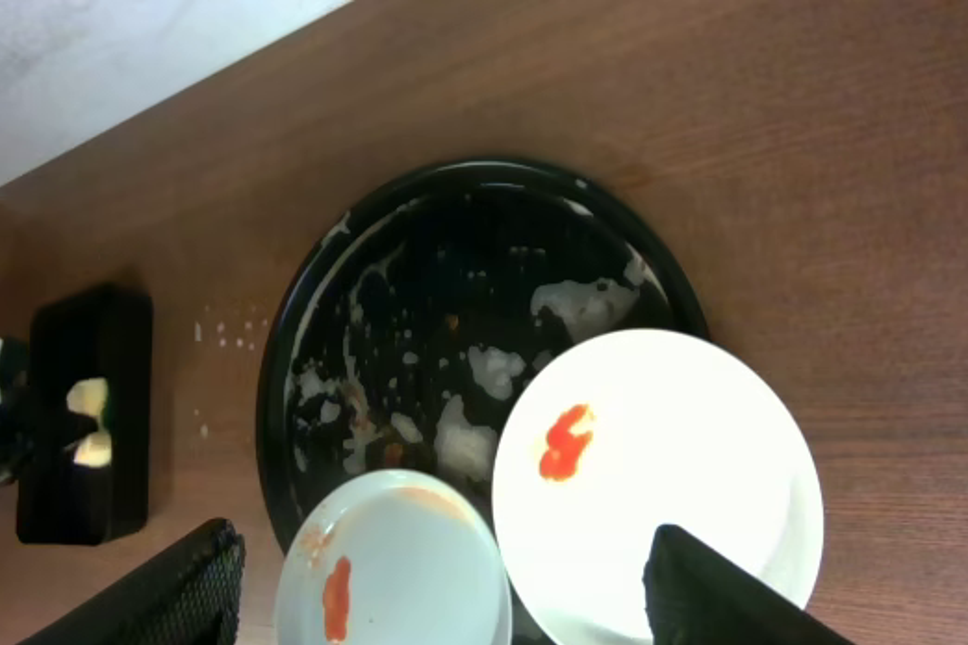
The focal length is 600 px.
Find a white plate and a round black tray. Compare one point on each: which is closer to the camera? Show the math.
White plate: at (694, 460), depth ≈ 33.5 cm
Round black tray: at (414, 290), depth ≈ 46.8 cm
Comparison: 33.5 < 46.8
Closer to the camera: white plate
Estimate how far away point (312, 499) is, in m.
0.49
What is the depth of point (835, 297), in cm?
32.1
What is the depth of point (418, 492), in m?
0.43
